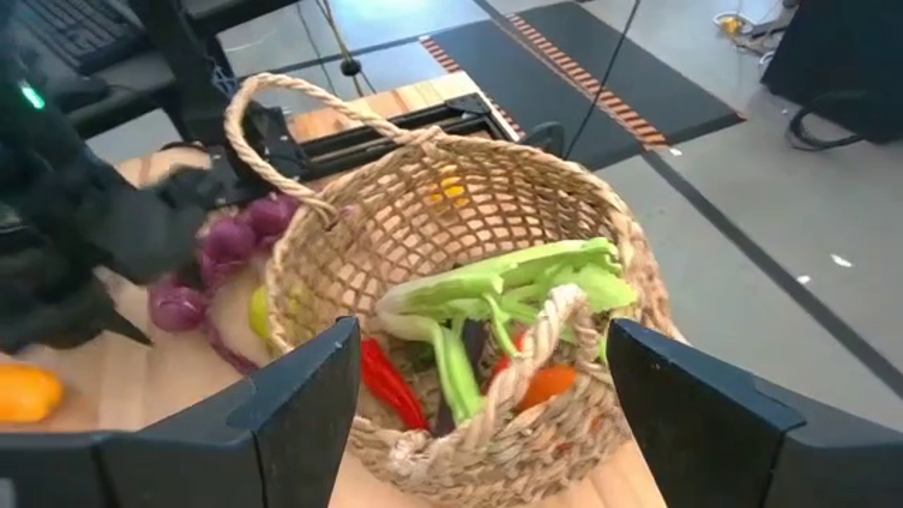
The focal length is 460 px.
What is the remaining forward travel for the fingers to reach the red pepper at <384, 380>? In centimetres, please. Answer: 28.7
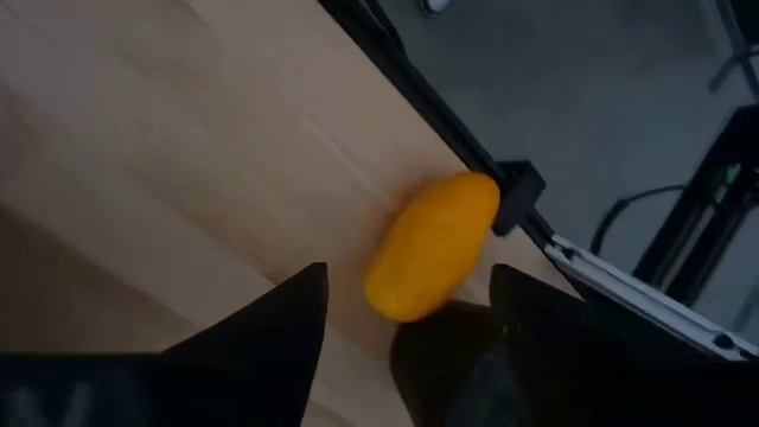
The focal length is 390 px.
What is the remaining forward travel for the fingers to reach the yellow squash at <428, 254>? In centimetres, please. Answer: 11.0
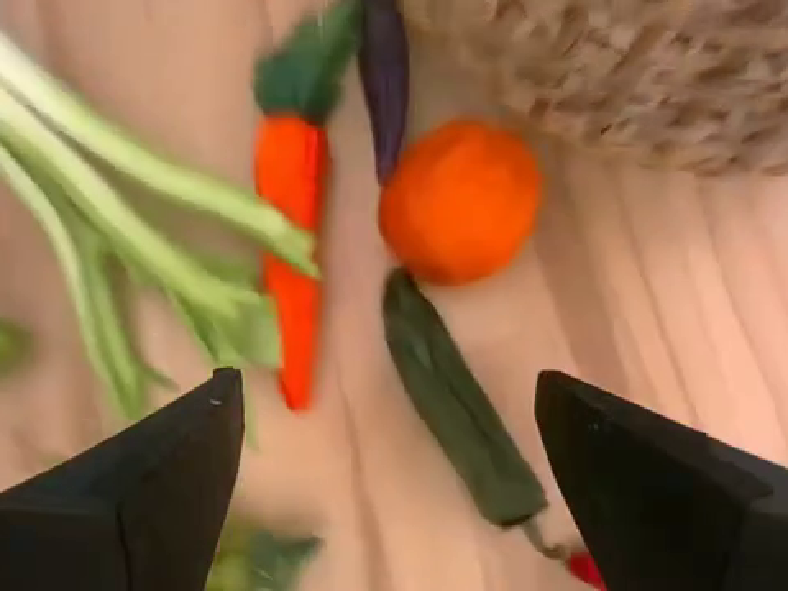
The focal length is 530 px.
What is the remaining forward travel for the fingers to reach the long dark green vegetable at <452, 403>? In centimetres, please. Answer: 13.1
